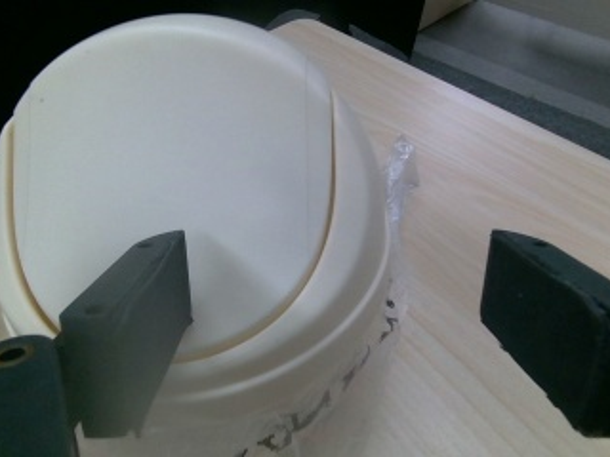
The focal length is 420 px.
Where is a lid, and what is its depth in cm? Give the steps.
Location: (174, 122)
Edge pixels: (14, 187), (330, 187)
Apparent size = 330 - 14 = 316 px
True size ≈ 9.4 cm
Distance = focal length × true size / apparent size = 420 × 9.4 / 316 = 12.5 cm
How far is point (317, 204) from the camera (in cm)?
12.7
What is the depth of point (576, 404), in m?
0.071
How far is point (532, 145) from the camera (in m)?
0.366
